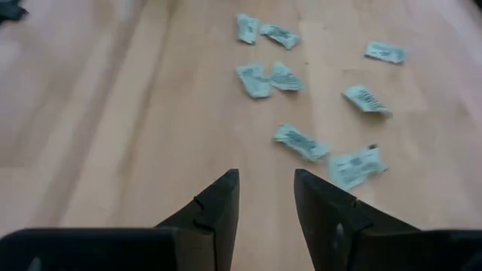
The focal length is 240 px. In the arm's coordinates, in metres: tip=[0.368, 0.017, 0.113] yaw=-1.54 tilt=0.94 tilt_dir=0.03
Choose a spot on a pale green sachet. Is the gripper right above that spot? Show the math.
Pale green sachet: at (312, 150)
Where the gripper would land: (253, 234)
Error right in the picture ≈ 0.060 m
Error up in the picture ≈ 0.079 m
Picture right, in the arm's axes = (cos(yaw), sin(yaw)) = (cos(-1.54), sin(-1.54)) = (0.031, -1.000)
Picture up, in the arm's axes = (-sin(yaw), cos(yaw)) = (1.000, 0.031)
Move = error right × picture right + error up × picture up = 0.060 × (0.031, -1.000) + 0.079 × (1.000, 0.031) = (0.081, -0.058) m
Target = tip + move = (0.368, 0.017) + (0.081, -0.058) = (0.449, -0.041) m
Length of the move = √(0.081² + (-0.058)²) = 0.100 m
Lined up (within 0.02 m)? 0.100 ≥ 0.02, so no
